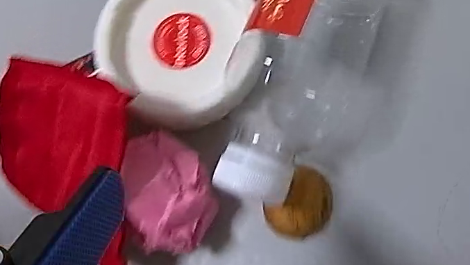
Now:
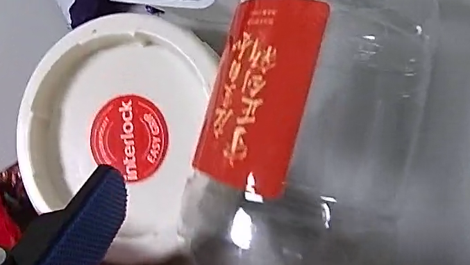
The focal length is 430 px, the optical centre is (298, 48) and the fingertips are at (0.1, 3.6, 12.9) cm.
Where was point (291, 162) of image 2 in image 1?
[302, 31]
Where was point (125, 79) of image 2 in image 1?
[185, 3]
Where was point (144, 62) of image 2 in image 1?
out of view
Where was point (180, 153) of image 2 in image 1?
[219, 50]
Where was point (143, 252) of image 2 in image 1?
[181, 110]
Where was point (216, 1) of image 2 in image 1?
out of view
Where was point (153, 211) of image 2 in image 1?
[192, 87]
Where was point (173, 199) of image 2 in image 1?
[210, 79]
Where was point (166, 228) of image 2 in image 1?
[201, 97]
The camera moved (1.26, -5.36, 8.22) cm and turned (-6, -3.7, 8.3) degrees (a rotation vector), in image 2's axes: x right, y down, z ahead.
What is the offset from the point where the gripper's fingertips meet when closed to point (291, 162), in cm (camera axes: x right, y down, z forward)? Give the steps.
Match in image 1: (302, 31)
Lens distortion: small
With the camera's turn undone = (302, 31) rotated by (6, 3.7, -8.3) degrees = (324, -17)
Shift in y = -17 - 162 = -179 px
Pixels from centre = -17 - 48 = -65 px
Depth = (focal length * move down - pixels from centre * move ahead) / shift = (430 * (-5.36) - (-65) * 8.22) / (-179) = (-2304.8 - (-534.3)) / (-179) = -1770.5 / (-179) = 9.9 cm
Right of the camera = (x - centre x) * depth / focal length = (291 - 298) * 9.9 / 430 = -0.2 cm
Down from the camera = (y - centre y) * depth / focal length = (162 - 48) * 9.9 / 430 = 2.6 cm
Offset = (right, down, depth) - fingertips = (-0.2, 2.6, 9.9) - (0.1, 3.6, 12.9) = (-0.3, -1.0, -3.0) cm
Between the fingers? maybe
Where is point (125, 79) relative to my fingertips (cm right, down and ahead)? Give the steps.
Match in image 1: (185, 3)
Lens distortion: noticeable, but triangulation still works here
With the camera's turn undone = (185, 3) rotated by (6, 3.7, -8.3) degrees = (204, -27)
Shift in y = -27 - 79 = -106 px
Pixels from centre = -27 - 48 = -75 px
Depth = (focal length * move down - pixels from centre * move ahead) / shift = (430 * (-5.36) - (-75) * 8.22) / (-106) = (-2304.8 - (-616.5)) / (-106) = -1688.3 / (-106) = 15.9 cm
Right of the camera ~ -6.8 cm
Down from the camera ~ 1.2 cm
Offset = (right, down, depth) - fingertips = (-6.8, 1.2, 15.9) - (0.1, 3.6, 12.9) = (-6.9, -2.4, 3.0) cm
Between the fingers? no
